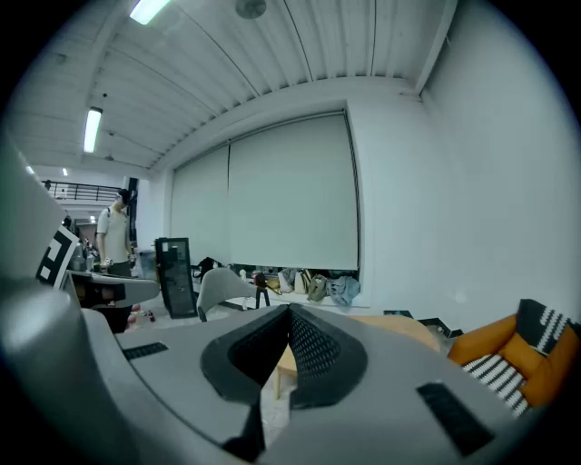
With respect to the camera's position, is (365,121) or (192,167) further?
(192,167)

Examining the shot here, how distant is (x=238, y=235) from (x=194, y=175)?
1650 millimetres

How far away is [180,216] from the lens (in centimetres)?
235.7

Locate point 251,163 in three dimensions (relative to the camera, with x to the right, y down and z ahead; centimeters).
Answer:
(-56.5, -104.2, 177.8)

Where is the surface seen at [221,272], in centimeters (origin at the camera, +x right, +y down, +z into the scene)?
(-57.8, 29.3, 103.4)

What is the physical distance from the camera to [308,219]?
156.0cm

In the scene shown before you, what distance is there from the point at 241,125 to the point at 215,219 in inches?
58.22

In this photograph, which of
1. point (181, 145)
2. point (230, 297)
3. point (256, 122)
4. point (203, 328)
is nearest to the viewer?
point (203, 328)

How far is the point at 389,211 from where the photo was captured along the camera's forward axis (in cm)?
110.9

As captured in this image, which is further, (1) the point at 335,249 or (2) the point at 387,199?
(1) the point at 335,249

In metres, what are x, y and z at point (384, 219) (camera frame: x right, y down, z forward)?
(0.859, -0.157, 1.128)

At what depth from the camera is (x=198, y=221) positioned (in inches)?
84.99

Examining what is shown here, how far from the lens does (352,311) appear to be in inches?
48.32

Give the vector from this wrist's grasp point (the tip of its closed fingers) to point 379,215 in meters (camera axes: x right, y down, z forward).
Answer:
(0.826, -0.244, 1.035)

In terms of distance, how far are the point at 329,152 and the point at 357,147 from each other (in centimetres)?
35.4

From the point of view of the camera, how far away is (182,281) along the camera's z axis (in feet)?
4.570

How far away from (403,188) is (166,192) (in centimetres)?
411.5

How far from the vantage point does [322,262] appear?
1.524m

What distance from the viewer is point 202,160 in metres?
2.136

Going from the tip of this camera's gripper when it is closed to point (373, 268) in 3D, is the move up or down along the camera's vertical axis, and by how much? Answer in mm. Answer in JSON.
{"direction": "down", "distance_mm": 250}

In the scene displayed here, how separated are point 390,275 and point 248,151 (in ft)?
7.801

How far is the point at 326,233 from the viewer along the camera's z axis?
1.504 metres

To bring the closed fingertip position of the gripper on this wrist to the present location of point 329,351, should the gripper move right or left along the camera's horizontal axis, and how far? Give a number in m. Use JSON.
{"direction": "right", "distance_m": 0.026}

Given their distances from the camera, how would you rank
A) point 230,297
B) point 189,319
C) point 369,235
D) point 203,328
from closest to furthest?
point 203,328 → point 230,297 → point 369,235 → point 189,319

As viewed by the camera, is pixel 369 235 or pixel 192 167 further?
pixel 192 167

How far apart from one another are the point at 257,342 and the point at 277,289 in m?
1.558

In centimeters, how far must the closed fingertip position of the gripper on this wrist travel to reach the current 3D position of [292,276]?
139.4
